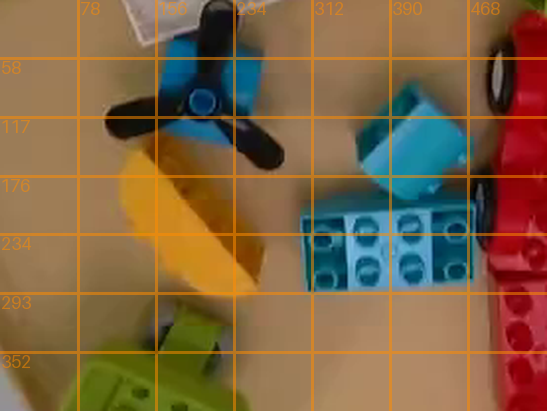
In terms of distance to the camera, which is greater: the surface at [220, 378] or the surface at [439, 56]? the surface at [220, 378]
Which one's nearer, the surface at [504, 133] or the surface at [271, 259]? the surface at [504, 133]
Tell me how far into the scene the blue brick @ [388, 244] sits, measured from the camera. 28.2 centimeters
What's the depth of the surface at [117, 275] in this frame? 31.5 centimeters
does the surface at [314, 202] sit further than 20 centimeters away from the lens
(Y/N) Y
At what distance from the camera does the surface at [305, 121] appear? 28.6 centimeters
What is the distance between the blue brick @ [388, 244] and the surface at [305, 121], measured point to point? 5.5 centimeters
